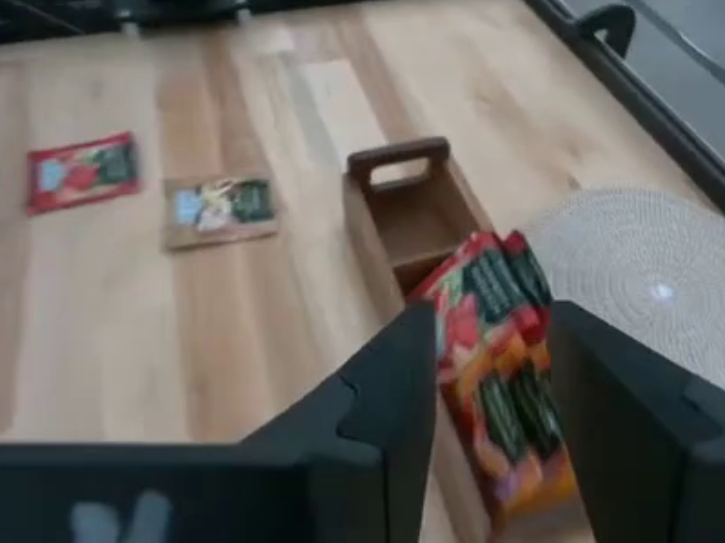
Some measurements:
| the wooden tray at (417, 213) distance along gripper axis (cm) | 30.1 |
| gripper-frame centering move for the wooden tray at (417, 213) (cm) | left 2.5, down 8.8 |
